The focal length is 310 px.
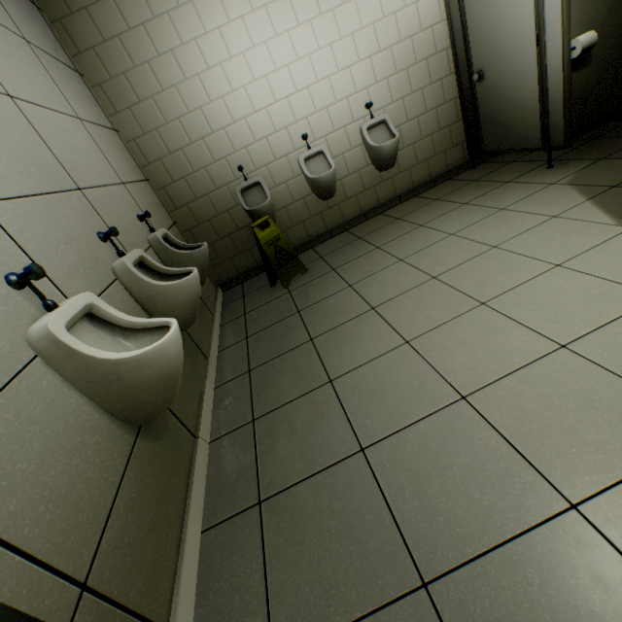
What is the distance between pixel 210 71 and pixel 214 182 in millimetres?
1021

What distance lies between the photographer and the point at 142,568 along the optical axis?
1017 millimetres

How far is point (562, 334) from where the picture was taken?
143 centimetres

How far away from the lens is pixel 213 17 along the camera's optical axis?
2.94 m

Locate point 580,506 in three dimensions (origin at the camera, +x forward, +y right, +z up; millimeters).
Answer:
(920, 798, -579)

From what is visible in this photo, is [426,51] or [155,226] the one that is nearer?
[155,226]

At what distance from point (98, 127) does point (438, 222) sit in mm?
3146

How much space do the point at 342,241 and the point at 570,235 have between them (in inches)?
86.6

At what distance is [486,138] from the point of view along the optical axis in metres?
3.58

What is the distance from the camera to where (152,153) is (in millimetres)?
3254

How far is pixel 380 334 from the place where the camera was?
77.7 inches

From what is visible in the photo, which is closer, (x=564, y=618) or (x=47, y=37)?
(x=564, y=618)

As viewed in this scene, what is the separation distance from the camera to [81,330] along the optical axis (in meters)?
1.24

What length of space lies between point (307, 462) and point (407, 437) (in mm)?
464

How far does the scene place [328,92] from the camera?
339 centimetres

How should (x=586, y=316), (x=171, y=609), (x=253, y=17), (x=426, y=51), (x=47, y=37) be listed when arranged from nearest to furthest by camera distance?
(x=171, y=609) → (x=586, y=316) → (x=47, y=37) → (x=253, y=17) → (x=426, y=51)

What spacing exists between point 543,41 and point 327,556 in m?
3.88

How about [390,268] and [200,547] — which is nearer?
[200,547]

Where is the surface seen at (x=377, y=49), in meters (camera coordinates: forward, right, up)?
(3.33, 0.71, 2.80)

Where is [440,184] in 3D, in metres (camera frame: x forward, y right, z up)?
(4.05, 1.69, 1.65)

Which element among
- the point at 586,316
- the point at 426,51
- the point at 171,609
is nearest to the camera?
the point at 171,609

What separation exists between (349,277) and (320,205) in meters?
1.43

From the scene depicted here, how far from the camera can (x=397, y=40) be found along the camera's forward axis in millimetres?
3334
